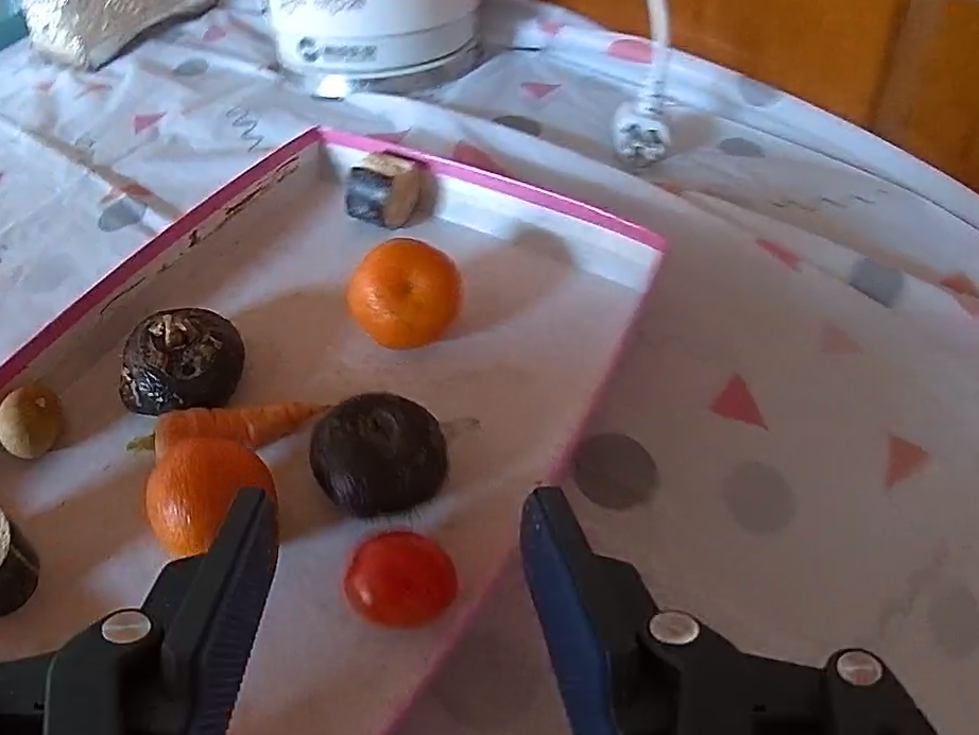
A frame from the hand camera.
What's nearer the camera in this picture, the small red tomato or the carrot?
Of the small red tomato and the carrot, the camera is closer to the small red tomato.
How wide does the small red tomato measure, in millimetres?
The real-world width of the small red tomato is close to 31 mm.
Measure the straight-line distance from the carrot at pixel (243, 424) to the small red tomato at pixel (399, 578). Answer in millimetres.
Taking depth into account, the carrot and the small red tomato are 79 mm apart.
